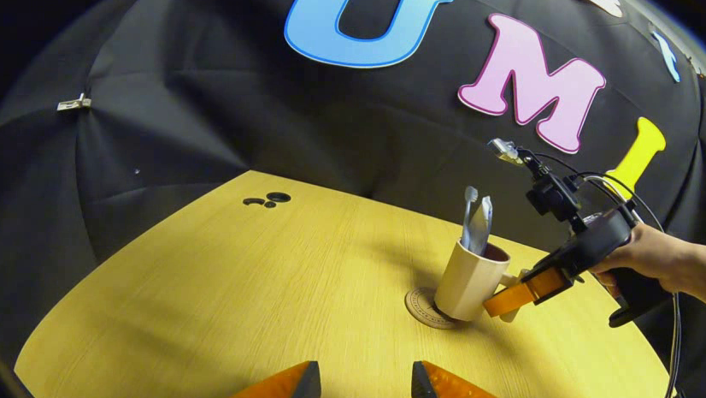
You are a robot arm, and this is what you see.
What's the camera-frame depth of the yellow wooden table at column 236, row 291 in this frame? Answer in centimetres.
28.5 cm

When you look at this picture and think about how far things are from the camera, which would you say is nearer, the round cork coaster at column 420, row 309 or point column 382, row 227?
the round cork coaster at column 420, row 309

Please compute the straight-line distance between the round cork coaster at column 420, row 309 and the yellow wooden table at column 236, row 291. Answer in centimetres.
24.1 cm

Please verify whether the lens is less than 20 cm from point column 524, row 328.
no

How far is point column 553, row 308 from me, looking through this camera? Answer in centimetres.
39.1 cm

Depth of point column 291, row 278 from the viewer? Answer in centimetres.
33.7 cm

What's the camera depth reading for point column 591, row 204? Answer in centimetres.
56.6 cm

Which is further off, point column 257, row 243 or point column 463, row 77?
point column 463, row 77

